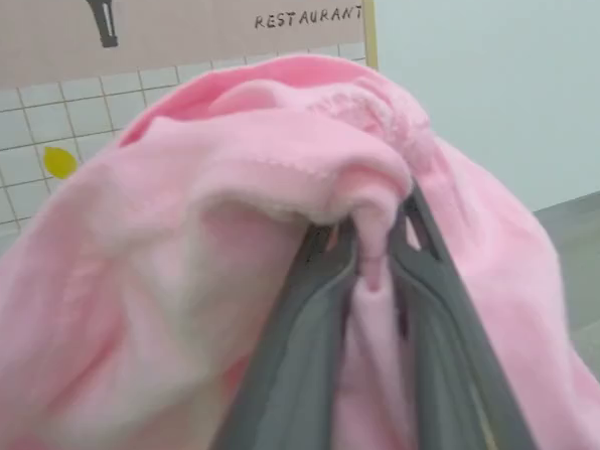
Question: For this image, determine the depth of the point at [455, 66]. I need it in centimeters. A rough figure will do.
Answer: 100

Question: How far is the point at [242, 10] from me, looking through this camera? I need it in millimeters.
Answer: 677

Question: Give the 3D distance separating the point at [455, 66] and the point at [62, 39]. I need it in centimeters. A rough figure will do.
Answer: 75

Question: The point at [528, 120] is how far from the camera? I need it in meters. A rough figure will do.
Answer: 1.12

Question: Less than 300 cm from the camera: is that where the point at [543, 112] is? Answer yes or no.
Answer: Yes

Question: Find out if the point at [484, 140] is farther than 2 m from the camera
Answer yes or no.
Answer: No

